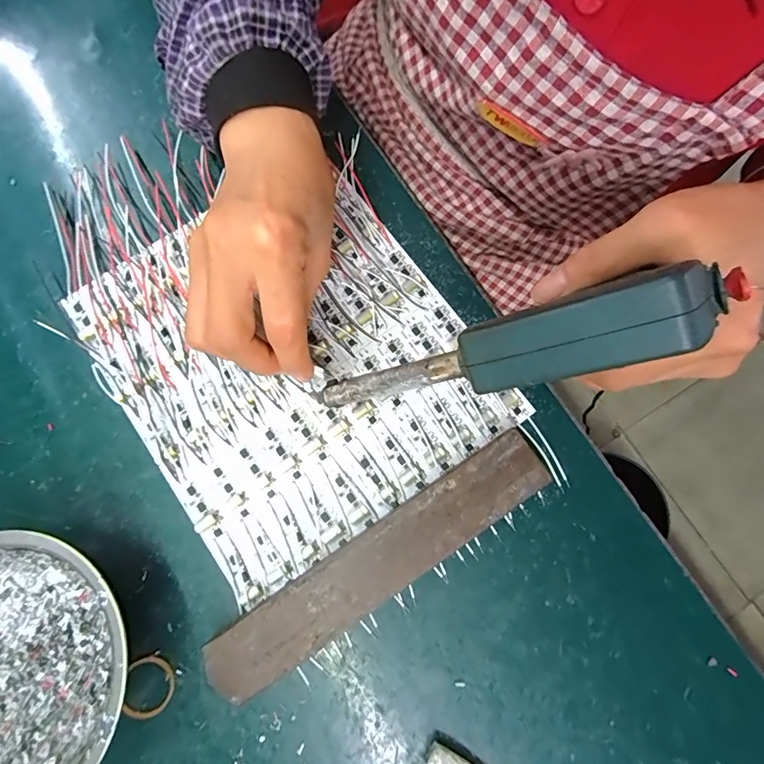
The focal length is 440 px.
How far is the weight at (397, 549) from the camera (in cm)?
23.7
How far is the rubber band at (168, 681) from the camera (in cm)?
23.3
